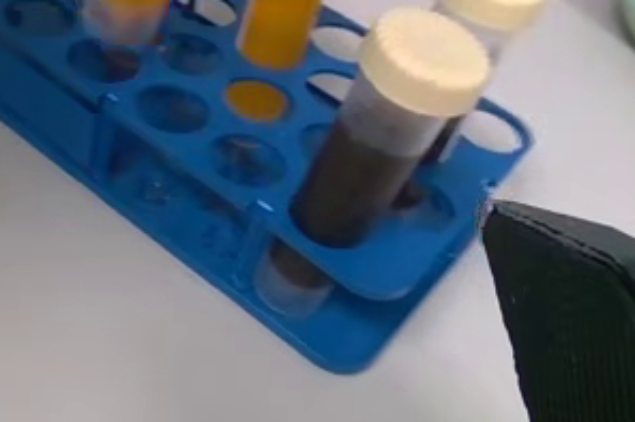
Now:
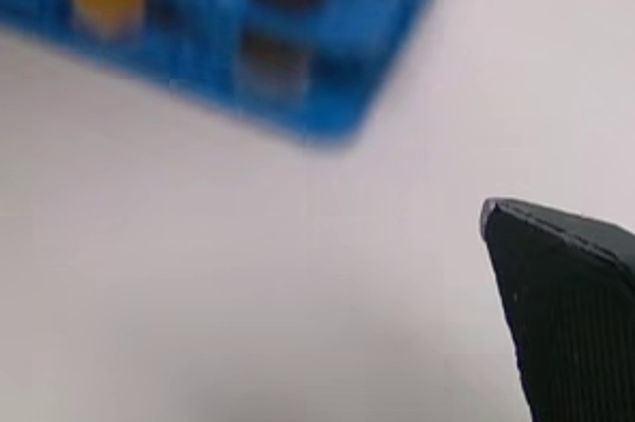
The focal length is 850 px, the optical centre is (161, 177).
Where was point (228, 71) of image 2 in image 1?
[252, 274]
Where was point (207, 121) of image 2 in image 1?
[222, 315]
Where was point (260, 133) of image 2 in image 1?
[272, 342]
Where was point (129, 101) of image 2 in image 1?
[152, 275]
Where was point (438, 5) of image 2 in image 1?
hidden
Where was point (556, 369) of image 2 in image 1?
on the gripper
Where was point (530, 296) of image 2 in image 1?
on the gripper
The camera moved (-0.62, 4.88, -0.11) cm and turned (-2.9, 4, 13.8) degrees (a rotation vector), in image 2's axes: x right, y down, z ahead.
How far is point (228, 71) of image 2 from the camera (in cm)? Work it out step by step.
Match in image 1: (252, 274)
Lens distortion: small
Corrected for the turn = (252, 274) rotated by (2.9, -4, -13.8) degrees = (208, 213)
Shift in y = 213 − 71 = 142 px
Pixels from centre = 213 − 177 = 36 px
Depth = (focal length × move down − pixels from centre × move ahead) / shift = (850 × 4.88 − 36 × (-0.11)) / 142 = (4148 − (-3.96)) / 142 = 4151.96 / 142 = 29.2 cm
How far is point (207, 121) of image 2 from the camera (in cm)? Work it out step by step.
Match in image 1: (222, 315)
Lens distortion: small
Corrected for the turn = (222, 315) rotated by (2.9, -4, -13.8) degrees = (189, 260)
Shift in y = 260 − 121 = 139 px
Pixels from centre = 260 − 177 = 83 px
Depth = (focal length × move down − pixels from centre × move ahead) / shift = (850 × 4.88 − 83 × (-0.11)) / 139 = (4148 − (-9.13)) / 139 = 4157.13 / 139 = 29.9 cm
